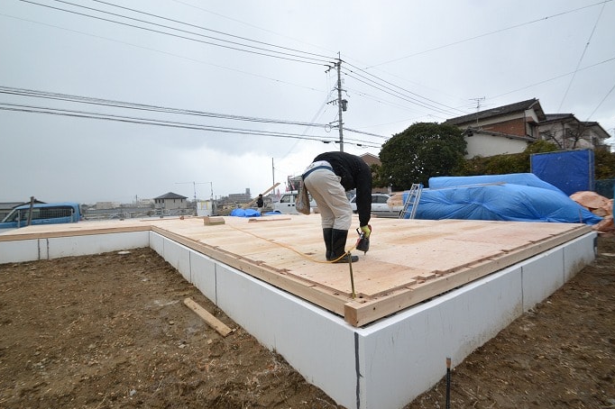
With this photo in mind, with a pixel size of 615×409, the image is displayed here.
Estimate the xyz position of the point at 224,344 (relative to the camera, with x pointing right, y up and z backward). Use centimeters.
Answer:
(-66, -111, -217)

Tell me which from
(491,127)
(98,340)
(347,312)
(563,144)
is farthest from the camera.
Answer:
(491,127)

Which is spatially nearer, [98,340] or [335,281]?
[335,281]

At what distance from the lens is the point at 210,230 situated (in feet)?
16.3

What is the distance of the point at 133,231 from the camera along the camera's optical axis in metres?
5.82

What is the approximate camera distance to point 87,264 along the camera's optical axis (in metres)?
4.60

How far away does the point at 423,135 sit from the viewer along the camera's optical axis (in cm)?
1889

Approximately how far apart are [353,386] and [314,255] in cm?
138

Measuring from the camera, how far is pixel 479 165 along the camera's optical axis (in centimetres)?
1578

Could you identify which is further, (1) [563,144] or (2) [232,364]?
(1) [563,144]

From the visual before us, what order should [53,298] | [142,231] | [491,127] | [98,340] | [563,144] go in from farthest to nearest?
[491,127], [563,144], [142,231], [53,298], [98,340]

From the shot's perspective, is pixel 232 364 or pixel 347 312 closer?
pixel 347 312

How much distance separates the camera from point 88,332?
2.44 m

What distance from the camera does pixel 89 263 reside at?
466 cm

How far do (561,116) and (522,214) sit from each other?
26790 millimetres

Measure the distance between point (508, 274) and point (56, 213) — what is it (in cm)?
1226

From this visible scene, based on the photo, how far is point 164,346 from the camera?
7.19ft

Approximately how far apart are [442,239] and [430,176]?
1627cm

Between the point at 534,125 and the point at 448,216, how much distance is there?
2151 cm

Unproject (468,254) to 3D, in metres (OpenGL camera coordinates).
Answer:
(1.40, -0.44, -2.38)

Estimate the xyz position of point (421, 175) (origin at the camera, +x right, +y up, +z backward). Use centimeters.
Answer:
(771, 197, -1847)

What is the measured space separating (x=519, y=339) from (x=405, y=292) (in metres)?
1.31

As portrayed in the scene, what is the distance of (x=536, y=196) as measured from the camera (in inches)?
221
